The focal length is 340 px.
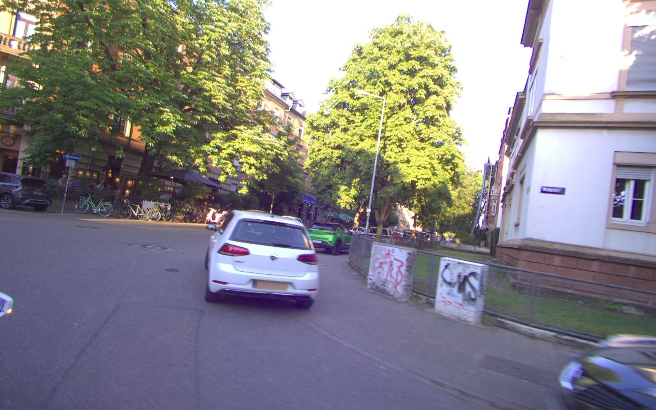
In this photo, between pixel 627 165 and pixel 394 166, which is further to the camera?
pixel 394 166

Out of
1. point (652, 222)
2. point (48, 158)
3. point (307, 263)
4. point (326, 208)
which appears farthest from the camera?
point (326, 208)

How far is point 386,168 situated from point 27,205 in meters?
18.9

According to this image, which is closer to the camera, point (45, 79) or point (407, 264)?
point (407, 264)

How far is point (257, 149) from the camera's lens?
61.9ft

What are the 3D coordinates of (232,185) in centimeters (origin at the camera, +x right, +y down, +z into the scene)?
(-1069, -310, 3717)

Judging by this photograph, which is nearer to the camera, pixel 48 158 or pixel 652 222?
pixel 652 222

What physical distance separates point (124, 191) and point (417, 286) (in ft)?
57.1

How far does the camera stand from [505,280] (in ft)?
40.2

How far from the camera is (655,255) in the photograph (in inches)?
341

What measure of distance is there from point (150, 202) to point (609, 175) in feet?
70.5

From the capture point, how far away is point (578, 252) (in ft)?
30.3

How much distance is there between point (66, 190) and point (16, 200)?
4369 millimetres

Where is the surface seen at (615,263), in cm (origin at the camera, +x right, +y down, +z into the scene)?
(752, 126, 887)

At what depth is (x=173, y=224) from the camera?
2086 centimetres

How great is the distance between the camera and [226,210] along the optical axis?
27.6 meters

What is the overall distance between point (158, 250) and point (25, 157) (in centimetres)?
1745

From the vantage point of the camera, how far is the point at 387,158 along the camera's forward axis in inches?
797

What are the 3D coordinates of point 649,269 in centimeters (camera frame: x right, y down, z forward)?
(816, 136, 859)

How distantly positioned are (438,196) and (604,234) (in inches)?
434

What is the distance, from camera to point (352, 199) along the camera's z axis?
4109cm

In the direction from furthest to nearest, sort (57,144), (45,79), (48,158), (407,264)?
(48,158)
(57,144)
(45,79)
(407,264)

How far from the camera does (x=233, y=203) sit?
90.3 ft
